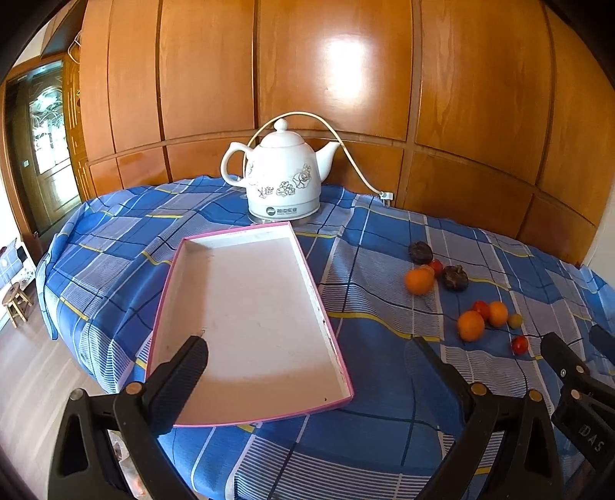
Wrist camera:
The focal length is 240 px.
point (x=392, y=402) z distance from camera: 0.185 metres
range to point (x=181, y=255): 0.340 metres
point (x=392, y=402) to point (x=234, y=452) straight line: 0.151 metres
